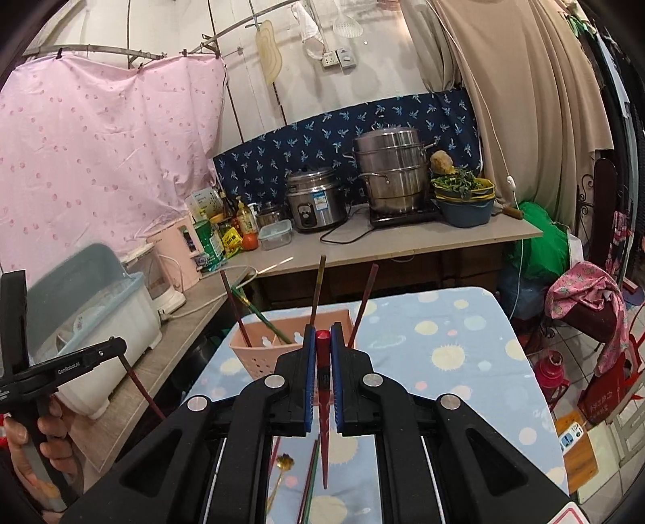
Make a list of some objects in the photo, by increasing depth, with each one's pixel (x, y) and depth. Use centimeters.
gold spoon: [285, 462]; 28.2 cm
pink utensil holder: [259, 361]; 34.5 cm
blue plastic basin: [465, 214]; 73.6 cm
clear plastic container: [279, 233]; 100.2 cm
silver rice cooker: [315, 198]; 100.3 cm

